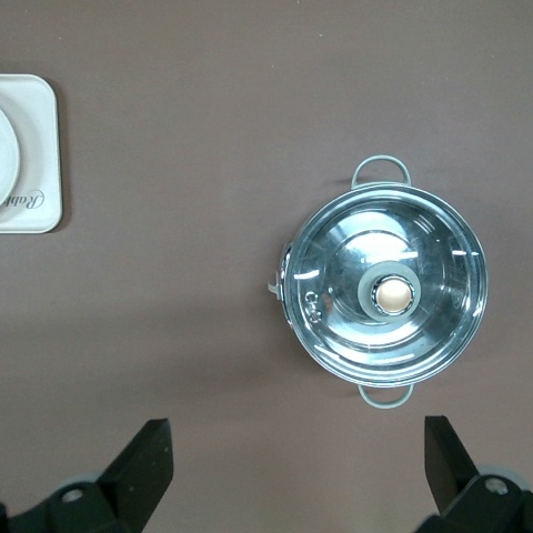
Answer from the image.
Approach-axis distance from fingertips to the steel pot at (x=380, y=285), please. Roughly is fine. The along-axis distance from the fingertips to the steel pot at (x=380, y=285) works out to 30 cm.
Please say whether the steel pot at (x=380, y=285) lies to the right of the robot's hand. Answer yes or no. yes
